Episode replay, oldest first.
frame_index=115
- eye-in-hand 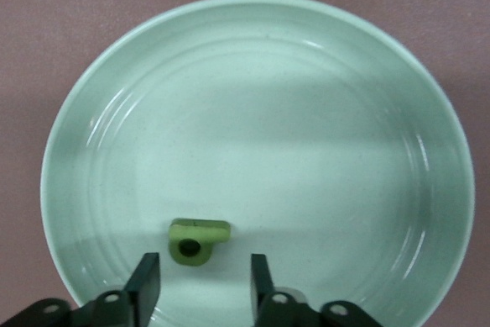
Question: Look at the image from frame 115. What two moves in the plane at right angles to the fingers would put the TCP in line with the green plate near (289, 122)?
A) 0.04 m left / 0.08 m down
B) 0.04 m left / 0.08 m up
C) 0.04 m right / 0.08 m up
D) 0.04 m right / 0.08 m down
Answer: C)

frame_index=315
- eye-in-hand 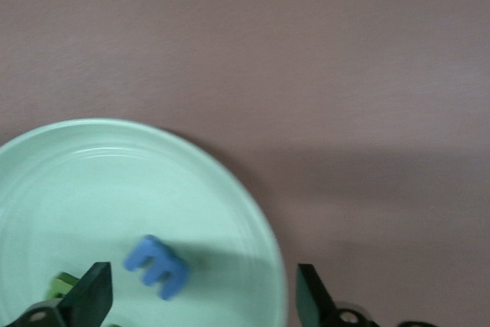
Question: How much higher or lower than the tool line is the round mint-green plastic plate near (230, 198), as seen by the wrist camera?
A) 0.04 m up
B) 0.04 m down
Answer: A)

